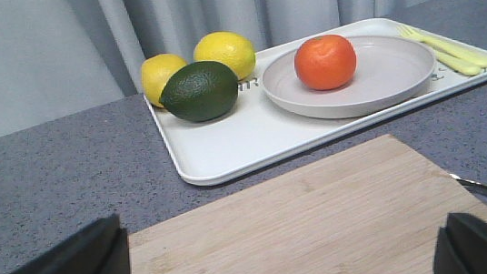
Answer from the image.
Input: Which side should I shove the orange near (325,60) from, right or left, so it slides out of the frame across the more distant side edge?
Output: right
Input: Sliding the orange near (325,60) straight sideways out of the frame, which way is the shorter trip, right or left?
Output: right
